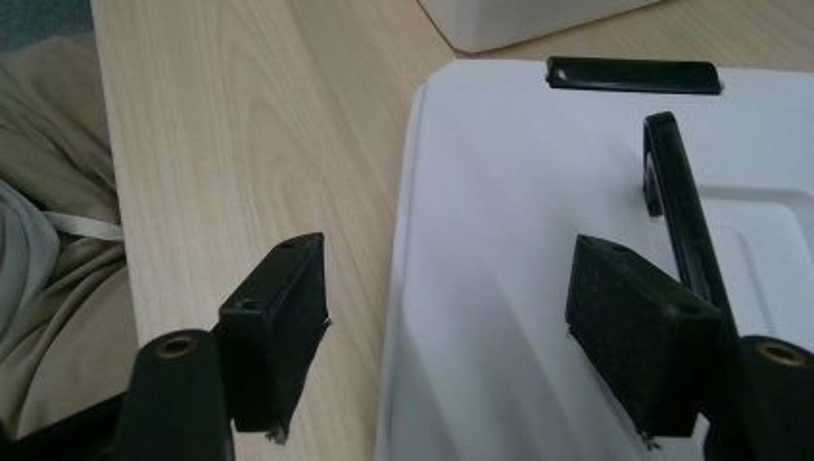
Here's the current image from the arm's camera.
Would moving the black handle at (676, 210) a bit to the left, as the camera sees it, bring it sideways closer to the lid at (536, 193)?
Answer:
Yes.
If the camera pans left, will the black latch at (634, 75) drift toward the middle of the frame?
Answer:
No.
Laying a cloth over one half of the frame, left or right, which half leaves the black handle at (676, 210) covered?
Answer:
Right.
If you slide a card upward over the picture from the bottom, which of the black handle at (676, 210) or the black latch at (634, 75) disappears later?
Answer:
The black latch.
